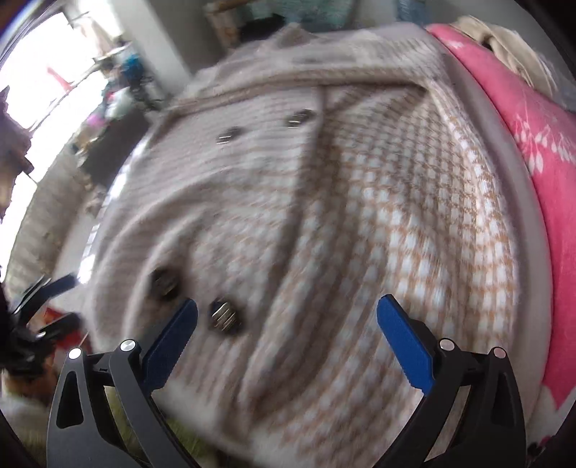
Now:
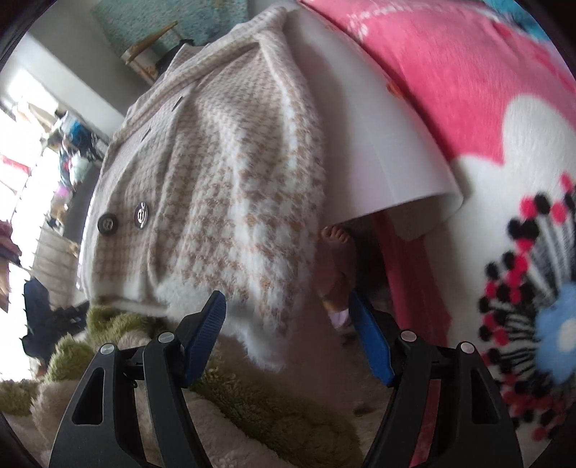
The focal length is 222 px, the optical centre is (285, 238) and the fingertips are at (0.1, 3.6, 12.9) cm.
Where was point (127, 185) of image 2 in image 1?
[204, 237]
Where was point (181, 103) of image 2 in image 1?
[311, 127]
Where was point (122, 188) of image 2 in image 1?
[195, 238]
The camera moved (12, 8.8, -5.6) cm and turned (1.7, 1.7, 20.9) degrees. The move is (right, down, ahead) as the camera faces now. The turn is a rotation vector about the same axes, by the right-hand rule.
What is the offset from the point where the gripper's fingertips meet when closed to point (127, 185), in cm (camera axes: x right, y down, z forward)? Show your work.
Same point in image 1: (204, 237)
Lens distortion: too large to triangulate
Depth ~ 21.0 cm
Right of the camera ~ -18.8 cm
Down from the camera ~ -6.3 cm
Offset = (right, down, depth) - fingertips = (-18.8, -6.3, 21.0) - (0.1, 3.6, 12.9) = (-18.9, -9.9, 8.1) cm
If I closed now, would that point be between the fingertips? no
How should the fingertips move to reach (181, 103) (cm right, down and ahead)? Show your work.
Same point in image 1: (311, 127)
Lens distortion: too large to triangulate
Depth ~ 22.6 cm
Right of the camera ~ -13.4 cm
Down from the camera ~ -17.4 cm
Offset = (right, down, depth) - fingertips = (-13.4, -17.4, 22.6) - (0.1, 3.6, 12.9) = (-13.5, -21.0, 9.7) cm
If I closed now, would that point be between the fingertips? no
